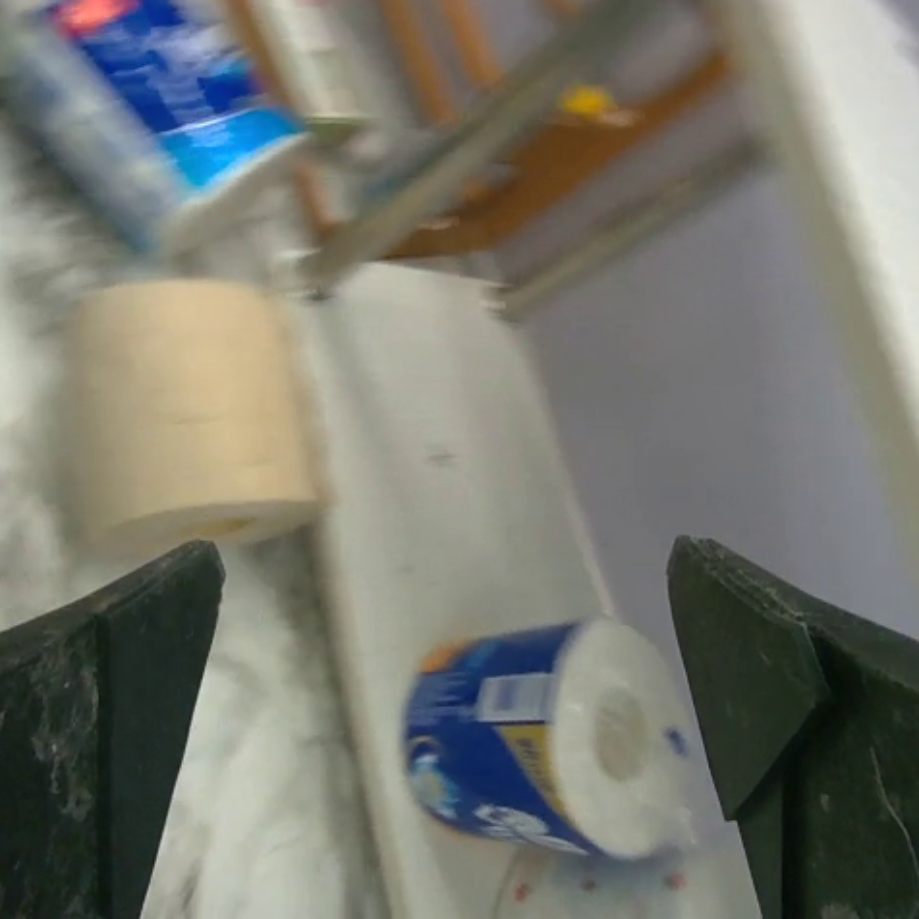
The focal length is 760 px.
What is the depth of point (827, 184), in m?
0.215
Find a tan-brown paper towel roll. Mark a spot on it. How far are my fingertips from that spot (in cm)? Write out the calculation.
Where the fingertips would meet: pixel (443, 552), depth ≈ 14.9 cm
Tan-brown paper towel roll: pixel (190, 402), depth ≈ 33.1 cm
Forward = object depth - fingertip depth = 33.1 - 14.9 = 18.2 cm
Right of the fingertips ≈ -11.9 cm
Down from the fingertips ≈ -4.3 cm
Total distance = √(forward² + right² + down²) = √(18.2² + (-11.9)² + (-4.3)²) = 22.2 cm
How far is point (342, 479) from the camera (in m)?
0.413
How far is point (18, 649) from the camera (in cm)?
9.1
